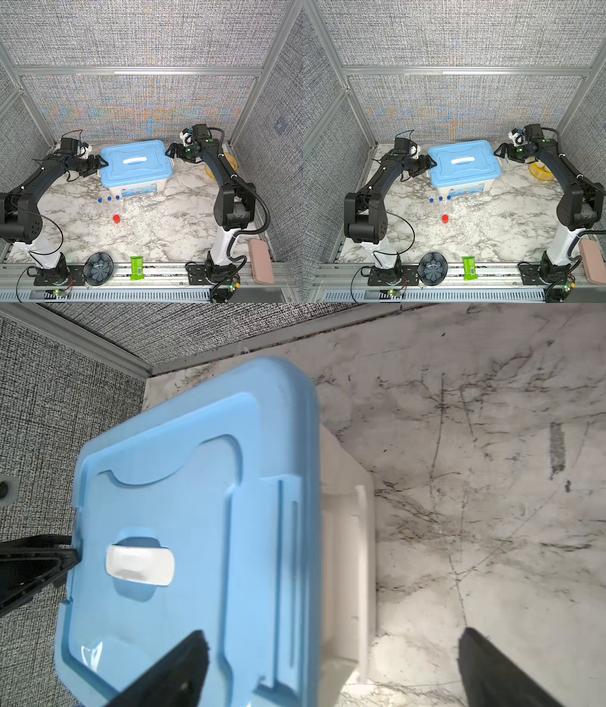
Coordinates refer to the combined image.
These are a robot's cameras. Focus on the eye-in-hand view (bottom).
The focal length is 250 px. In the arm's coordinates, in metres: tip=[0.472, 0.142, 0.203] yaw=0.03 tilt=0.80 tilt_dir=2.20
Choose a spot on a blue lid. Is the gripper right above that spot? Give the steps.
Blue lid: pixel (183, 521)
Spot straight below the gripper: (418, 583)
Gap right in the picture ~ -0.116 m
Gap up in the picture ~ 0.051 m
Picture right, in the arm's axes = (cos(yaw), sin(yaw)) = (cos(0.03), sin(0.03)) = (1.000, 0.030)
Picture up, in the arm's axes = (-sin(yaw), cos(yaw)) = (-0.030, 1.000)
Move = gap right * picture right + gap up * picture up = -0.116 * (1.000, 0.030) + 0.051 * (-0.030, 1.000) = (-0.118, 0.048) m
Target = tip + move = (0.472, 0.142) + (-0.118, 0.048) = (0.354, 0.190) m
Length of the move = sqrt((-0.118)**2 + 0.048**2) = 0.127 m
Lined up (within 0.02 m)? 0.127 >= 0.02, so no
